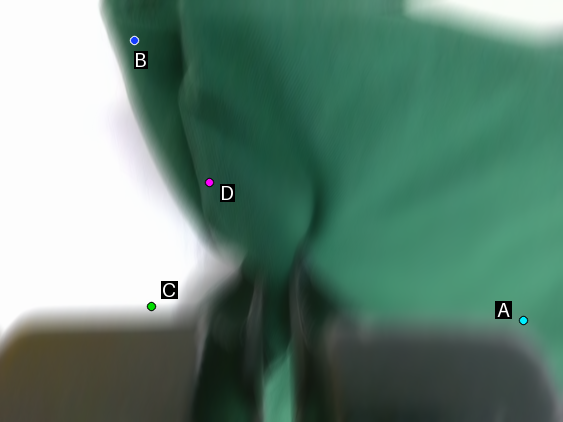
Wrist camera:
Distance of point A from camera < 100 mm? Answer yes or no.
no
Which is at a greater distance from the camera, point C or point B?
point C
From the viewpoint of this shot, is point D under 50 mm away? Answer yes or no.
no
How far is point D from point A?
206 mm
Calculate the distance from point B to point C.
113 mm
